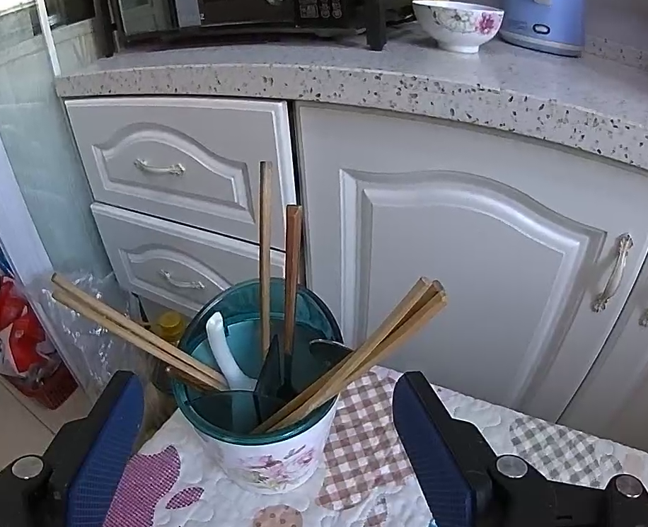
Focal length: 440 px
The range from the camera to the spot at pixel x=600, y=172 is 37.1 cm.
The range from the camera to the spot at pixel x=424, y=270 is 55.1 cm.
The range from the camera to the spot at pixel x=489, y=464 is 8.3 cm.
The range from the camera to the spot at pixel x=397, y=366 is 67.7 cm.
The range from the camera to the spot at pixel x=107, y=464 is 8.3 cm.
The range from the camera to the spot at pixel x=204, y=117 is 53.5 cm.
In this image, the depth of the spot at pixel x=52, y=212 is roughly 74.0 cm.
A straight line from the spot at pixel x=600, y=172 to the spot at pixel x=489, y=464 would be 40.2 cm long.
